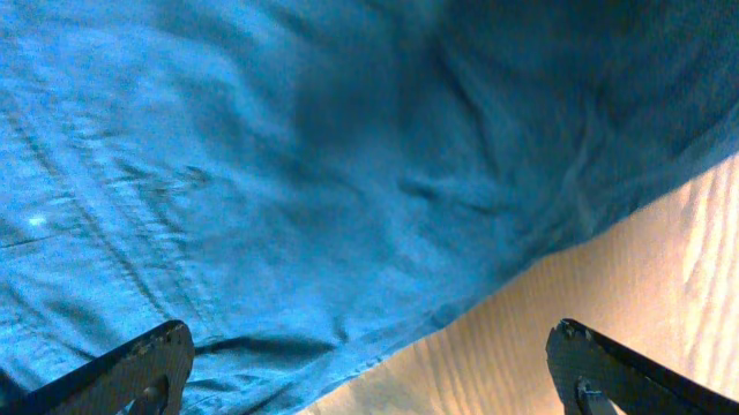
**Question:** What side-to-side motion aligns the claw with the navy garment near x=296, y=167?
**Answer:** About 30 millimeters left.

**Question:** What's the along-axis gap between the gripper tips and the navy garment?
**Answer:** Around 73 millimeters forward.

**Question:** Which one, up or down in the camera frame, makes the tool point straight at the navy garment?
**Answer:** Go up.

